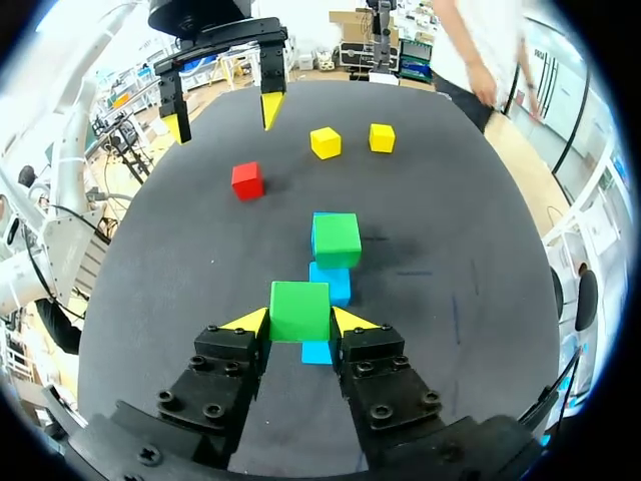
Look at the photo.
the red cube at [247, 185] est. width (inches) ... 1.4
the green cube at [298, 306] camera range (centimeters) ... 9.9
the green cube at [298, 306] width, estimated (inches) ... 1.1
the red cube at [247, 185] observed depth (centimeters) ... 22.8
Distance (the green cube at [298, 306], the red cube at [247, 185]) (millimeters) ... 170
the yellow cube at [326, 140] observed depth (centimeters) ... 24.9
